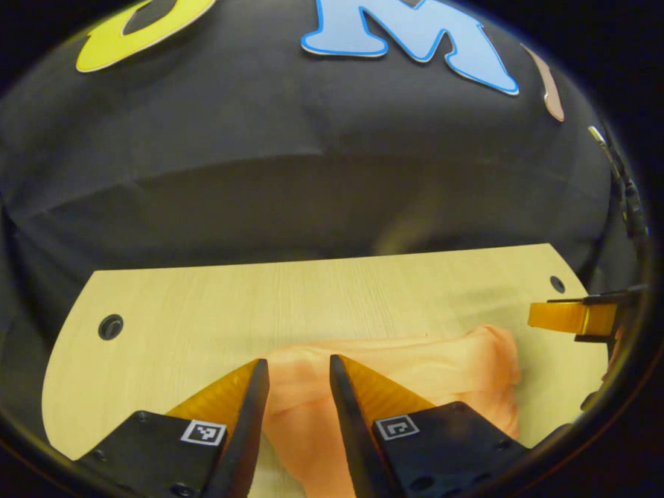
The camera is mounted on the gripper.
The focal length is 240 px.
From this vantage point, how far off is the spot at 259,97? Roughly is fine.
10 inches.

What's the distance from my viewpoint to the spot at 267,93? Roughly is fine.
9 inches.

Tell me how far it is between the spot at 240,125 and the spot at 184,141. Roughly is fine.
3 inches.

Tell me the distance from the viewpoint to the spot at 180,158. Roughly is fine.
10 inches.

Length of the straight line joining the spot at 180,158 and the spot at 249,120? Roughly is fine.
5 inches.

